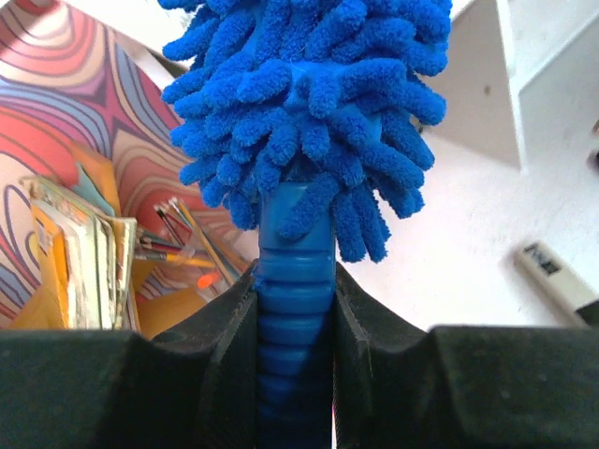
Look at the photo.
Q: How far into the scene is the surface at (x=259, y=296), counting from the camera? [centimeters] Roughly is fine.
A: 11
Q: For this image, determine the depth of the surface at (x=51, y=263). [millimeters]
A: 388
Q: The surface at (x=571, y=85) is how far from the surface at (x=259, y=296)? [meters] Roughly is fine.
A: 0.56
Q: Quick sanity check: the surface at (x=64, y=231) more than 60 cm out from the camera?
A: No
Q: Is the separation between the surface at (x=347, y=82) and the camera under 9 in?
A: Yes
